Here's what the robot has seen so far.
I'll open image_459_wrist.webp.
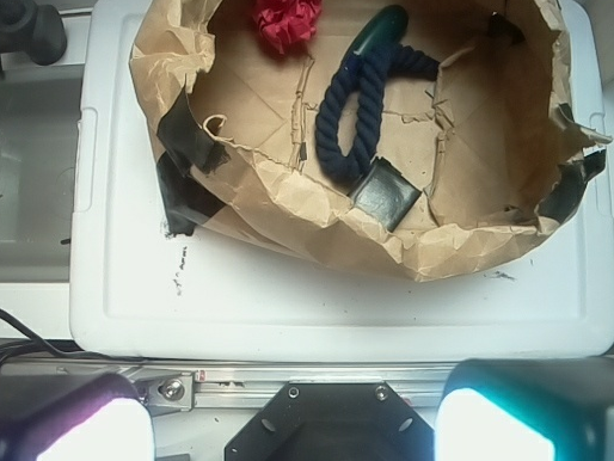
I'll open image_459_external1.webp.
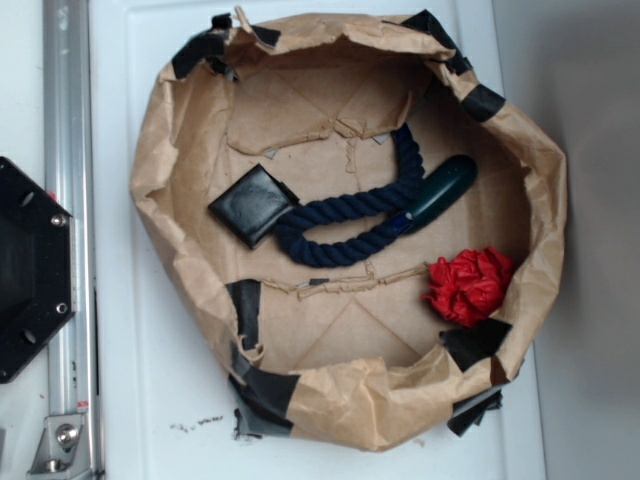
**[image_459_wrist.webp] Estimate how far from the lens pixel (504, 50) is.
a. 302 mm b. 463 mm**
a

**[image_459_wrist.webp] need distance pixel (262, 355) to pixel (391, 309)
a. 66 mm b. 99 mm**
b

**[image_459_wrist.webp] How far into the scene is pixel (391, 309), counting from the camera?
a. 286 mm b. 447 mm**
a

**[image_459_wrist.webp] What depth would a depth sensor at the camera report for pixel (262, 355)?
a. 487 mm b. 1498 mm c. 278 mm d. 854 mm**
c

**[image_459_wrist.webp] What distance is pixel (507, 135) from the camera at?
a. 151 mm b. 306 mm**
b

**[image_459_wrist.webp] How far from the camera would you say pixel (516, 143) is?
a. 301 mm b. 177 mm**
a

